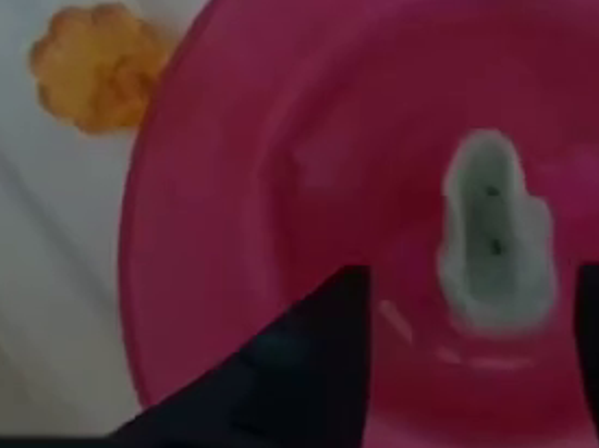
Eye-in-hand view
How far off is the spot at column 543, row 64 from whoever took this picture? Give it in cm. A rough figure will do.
13 cm.
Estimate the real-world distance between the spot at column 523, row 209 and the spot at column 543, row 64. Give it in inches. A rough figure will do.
Roughly 1 in.
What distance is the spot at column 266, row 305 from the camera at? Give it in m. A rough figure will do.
0.14 m, roughly.
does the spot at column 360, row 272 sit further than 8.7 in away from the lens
No.
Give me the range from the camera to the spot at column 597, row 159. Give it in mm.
Looks like 131 mm.
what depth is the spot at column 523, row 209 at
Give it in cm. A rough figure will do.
The spot at column 523, row 209 sits about 13 cm away.
